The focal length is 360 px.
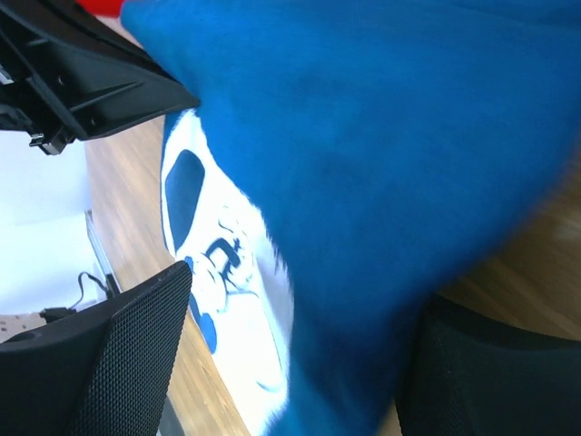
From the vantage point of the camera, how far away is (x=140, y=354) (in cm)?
9.9

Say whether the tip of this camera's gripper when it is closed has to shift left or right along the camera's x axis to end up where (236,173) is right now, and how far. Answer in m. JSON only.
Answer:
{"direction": "left", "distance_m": 0.020}

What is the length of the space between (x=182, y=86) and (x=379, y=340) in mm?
169

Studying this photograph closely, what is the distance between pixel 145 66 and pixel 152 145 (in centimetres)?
15.0

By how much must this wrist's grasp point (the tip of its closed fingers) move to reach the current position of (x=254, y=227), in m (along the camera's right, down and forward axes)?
(-0.011, -0.016, 0.011)

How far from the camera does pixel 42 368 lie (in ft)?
0.201

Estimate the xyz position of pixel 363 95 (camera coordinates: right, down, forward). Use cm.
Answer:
(2.2, -3.9, 11.3)

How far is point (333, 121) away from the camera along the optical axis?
4.80 inches

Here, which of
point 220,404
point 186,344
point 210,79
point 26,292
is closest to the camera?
point 210,79

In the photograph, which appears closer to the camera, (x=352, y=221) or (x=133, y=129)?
(x=352, y=221)

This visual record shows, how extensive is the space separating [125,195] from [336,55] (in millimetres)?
427

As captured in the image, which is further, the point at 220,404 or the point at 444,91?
the point at 220,404

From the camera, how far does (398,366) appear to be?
109 millimetres

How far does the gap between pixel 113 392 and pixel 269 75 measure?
0.119 m

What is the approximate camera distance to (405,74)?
10.2 centimetres

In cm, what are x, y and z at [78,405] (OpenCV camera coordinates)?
(-4.3, 3.8, 7.1)

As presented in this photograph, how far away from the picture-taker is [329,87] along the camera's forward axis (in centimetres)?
12.1

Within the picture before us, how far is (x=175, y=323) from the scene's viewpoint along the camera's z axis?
12.8cm

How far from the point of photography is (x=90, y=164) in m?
0.663

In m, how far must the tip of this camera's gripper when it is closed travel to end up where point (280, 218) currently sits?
0.021

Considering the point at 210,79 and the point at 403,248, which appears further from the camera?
the point at 210,79

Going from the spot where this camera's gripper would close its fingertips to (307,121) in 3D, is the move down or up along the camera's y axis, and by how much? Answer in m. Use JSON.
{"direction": "up", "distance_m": 0.056}

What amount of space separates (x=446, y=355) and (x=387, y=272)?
39 millimetres

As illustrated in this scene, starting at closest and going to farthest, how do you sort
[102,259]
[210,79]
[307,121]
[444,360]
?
[444,360], [307,121], [210,79], [102,259]

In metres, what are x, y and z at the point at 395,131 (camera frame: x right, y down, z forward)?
(0.031, -0.026, 0.106)

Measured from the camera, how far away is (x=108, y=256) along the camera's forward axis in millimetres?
681
